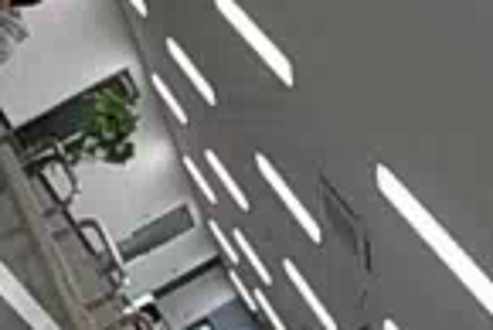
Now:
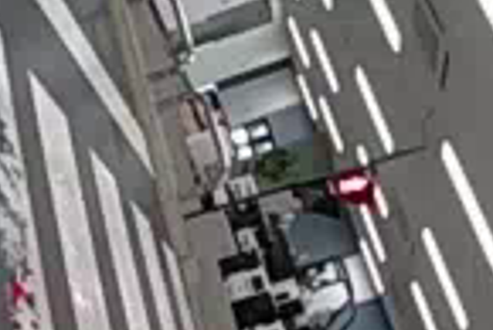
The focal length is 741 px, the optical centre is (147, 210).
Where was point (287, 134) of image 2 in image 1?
[230, 329]
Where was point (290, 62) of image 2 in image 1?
[219, 261]
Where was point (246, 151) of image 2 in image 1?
out of view
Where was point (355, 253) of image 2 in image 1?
out of view
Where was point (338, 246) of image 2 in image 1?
out of view
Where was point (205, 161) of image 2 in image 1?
out of view
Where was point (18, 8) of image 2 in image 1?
out of view
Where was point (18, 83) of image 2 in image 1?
out of view
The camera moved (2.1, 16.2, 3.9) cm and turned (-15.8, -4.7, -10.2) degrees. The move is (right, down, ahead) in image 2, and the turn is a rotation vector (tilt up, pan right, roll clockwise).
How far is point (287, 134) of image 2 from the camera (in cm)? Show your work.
Same point in image 1: (230, 329)
Lens distortion: small
With the camera's turn undone = (230, 329) rotated by (15.8, 4.7, 10.2) degrees = (287, 143)
Shift in y = 143 - 134 = 9 px, too small to triangulate
Depth ≈ 750.3 cm
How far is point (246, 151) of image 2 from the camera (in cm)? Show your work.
Same point in image 1: out of view, so can't triangulate
Depth ≈ 754.3 cm
